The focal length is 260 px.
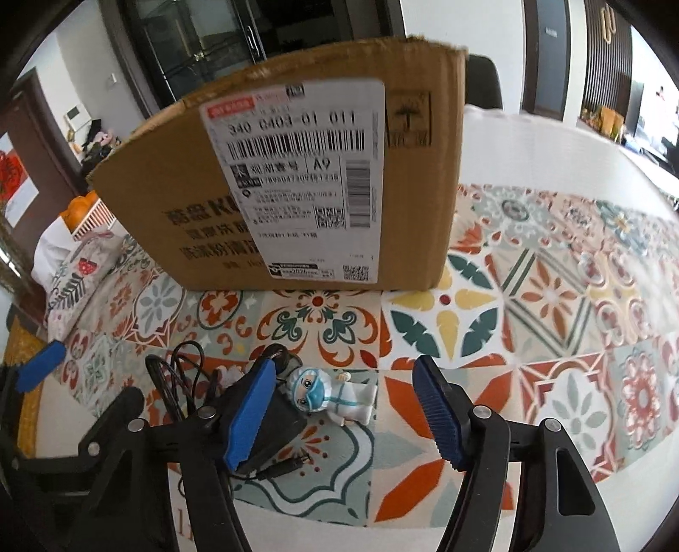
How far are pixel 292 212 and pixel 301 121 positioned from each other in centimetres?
5.2

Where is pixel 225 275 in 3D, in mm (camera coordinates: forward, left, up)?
(191, 93, 13)

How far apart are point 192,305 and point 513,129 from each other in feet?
1.74

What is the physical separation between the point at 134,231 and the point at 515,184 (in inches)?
14.85

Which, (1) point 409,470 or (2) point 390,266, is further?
(2) point 390,266

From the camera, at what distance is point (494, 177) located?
0.24m

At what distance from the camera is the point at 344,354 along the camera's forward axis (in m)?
0.17

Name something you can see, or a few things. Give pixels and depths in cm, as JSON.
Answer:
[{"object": "adapter", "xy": [272, 429], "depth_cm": 12.1}, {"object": "small white-and-blue figurine", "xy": [333, 393], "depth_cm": 13.3}]

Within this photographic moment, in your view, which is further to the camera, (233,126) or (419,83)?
(233,126)

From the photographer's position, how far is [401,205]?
0.12 m

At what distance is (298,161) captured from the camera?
0.10m

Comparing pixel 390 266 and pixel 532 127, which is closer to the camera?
pixel 390 266

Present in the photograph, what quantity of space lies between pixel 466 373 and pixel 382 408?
5.6 centimetres

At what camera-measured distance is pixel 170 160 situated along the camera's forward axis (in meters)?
0.10

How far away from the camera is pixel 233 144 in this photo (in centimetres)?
9.5

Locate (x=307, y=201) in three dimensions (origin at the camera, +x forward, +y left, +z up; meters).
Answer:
(0.121, 0.018, 0.045)

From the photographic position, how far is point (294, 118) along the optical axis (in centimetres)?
8.4

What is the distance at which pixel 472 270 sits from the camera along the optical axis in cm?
18.3
